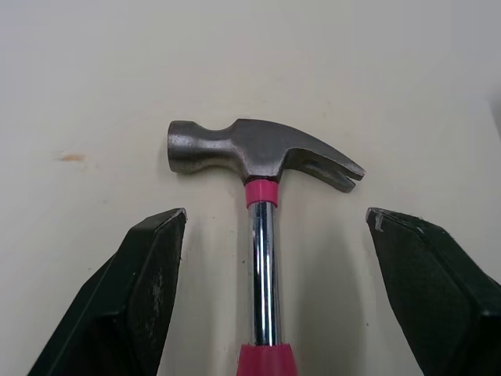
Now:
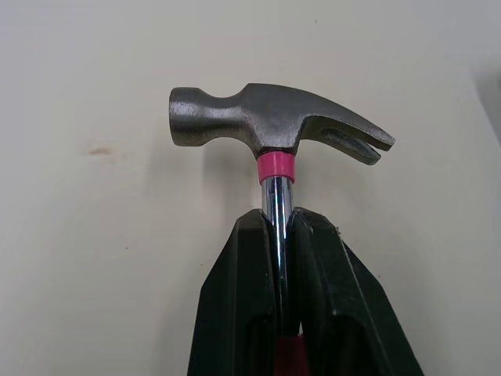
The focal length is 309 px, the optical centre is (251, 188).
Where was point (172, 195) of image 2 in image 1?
[147, 206]
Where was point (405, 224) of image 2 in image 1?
hidden
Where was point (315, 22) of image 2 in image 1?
[327, 20]
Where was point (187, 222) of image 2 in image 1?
hidden
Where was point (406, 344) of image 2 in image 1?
on the gripper
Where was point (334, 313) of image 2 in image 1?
on the gripper
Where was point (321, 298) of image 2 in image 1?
on the gripper
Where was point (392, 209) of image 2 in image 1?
hidden
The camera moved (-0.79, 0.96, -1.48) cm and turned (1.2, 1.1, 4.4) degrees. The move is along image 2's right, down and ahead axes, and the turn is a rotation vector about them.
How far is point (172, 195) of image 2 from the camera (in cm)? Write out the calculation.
In image 1: (147, 206)
Lens distortion: small
Without the rotation = (147, 206) rotated by (-1.2, -1.1, -4.4) degrees = (142, 221)
Disparity in x = 142 - 172 = -30 px
Pixels from centre = 142 - 251 = -109 px
Depth = (focal length * move right - pixels from centre * move ahead) / disparity = (309 * (-0.79) - (-109) * (-1.48)) / (-30) = (-244.11 - 161.32) / (-30) = -405.43 / (-30) = 13.5 cm
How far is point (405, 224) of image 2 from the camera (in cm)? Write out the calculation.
In image 1: hidden, so can't triangulate
Estimated depth: about 12.4 cm
